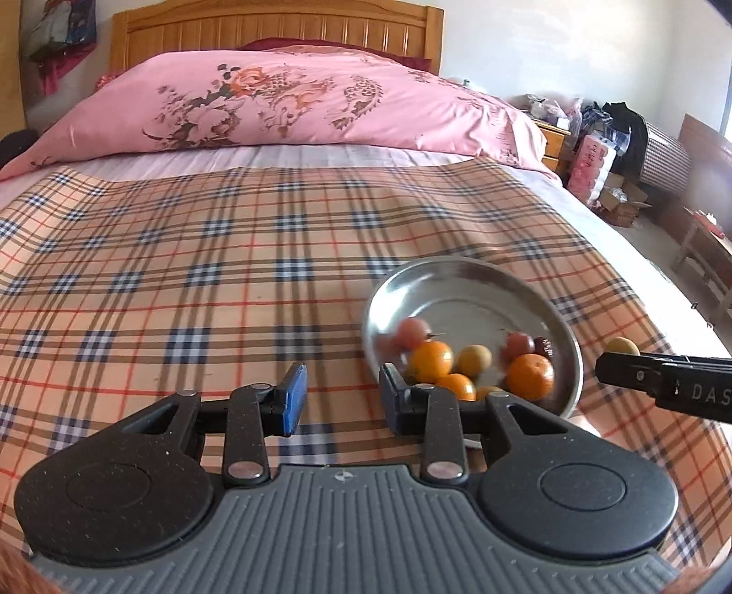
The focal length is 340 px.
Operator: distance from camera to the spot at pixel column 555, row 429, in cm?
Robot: Its depth is about 7.1 centimetres.
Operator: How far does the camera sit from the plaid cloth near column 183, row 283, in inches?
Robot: Around 13.1 inches.
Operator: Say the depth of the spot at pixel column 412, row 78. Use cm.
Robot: Looks like 100.3 centimetres.
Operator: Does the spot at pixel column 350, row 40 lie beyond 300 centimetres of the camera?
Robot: no
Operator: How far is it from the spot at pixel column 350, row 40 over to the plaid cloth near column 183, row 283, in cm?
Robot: It comes to 183.3 centimetres.
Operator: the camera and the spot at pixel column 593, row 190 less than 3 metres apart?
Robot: yes
